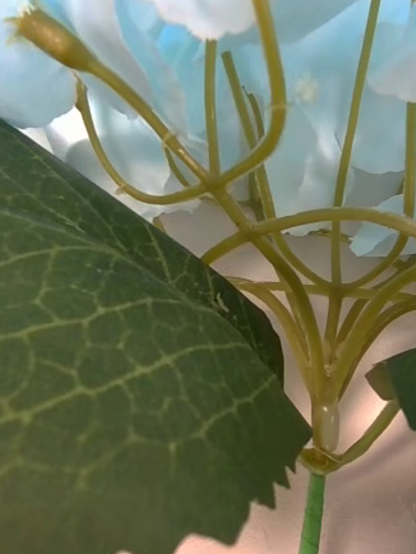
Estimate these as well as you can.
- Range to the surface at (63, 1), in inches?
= 2.4
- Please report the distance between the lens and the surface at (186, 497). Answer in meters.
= 0.038
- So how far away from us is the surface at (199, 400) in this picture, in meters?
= 0.047
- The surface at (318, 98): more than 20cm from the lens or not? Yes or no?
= no
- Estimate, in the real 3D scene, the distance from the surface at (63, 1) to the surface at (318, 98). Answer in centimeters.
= 5.2
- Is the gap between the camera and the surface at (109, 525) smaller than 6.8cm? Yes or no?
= yes
